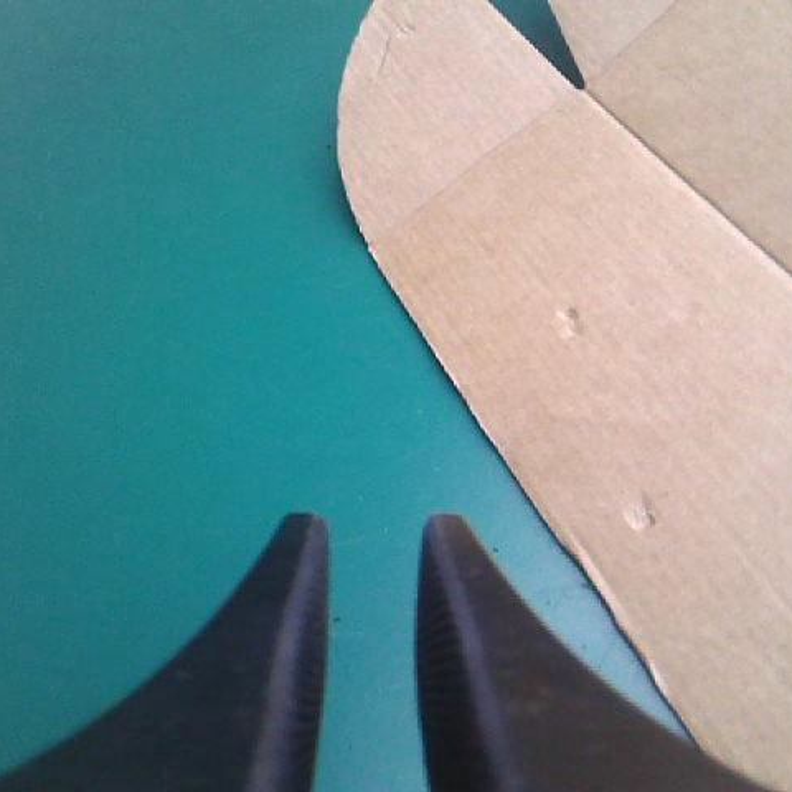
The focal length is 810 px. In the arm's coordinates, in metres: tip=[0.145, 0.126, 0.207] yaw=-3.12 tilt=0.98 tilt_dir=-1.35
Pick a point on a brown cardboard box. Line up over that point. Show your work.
Brown cardboard box: pixel (695, 347)
Going straight down, the gripper lands at: (492, 724)
Error right in the picture ≈ 0.073 m
Error up in the picture ≈ 0.107 m
Picture right, in the arm's axes = (cos(yaw), sin(yaw)) = (cos(-3.12), sin(-3.12)) = (-1.000, -0.022)
Picture up, in the arm's axes = (-sin(yaw), cos(yaw)) = (0.022, -1.000)
Move = error right × picture right + error up × picture up = 0.073 × (-1.000, -0.022) + 0.107 × (0.022, -1.000) = (-0.071, -0.109) m
Target = tip + move = (0.145, 0.126) + (-0.071, -0.109) = (0.074, 0.017) m
Length of the move = √((-0.071)² + (-0.109)²) = 0.130 m
Lined up before the move (within 0.02 m)? 0.130 ≥ 0.02, so no
